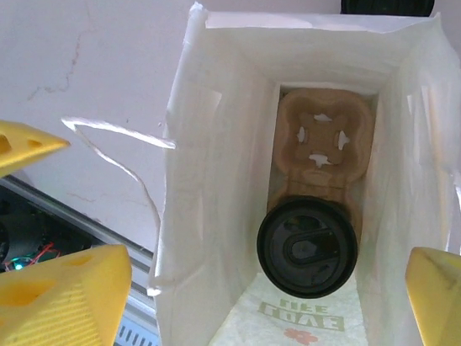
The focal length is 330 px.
Does 5 inches of forward motion overshoot the carrier located at [324, 135], in terms of where the gripper's fingertips end up? True or false? Answer: False.
Measured from the takeout coffee located at [307, 246], is the carrier located at [324, 135] up or down in the camera frame? Answer: Up.
The carrier located at [324, 135] right of jaws? True or false? Answer: True.
Without moving the gripper, would the takeout coffee located at [307, 246] need to be moved left to get in line with it? True or false? Answer: True.
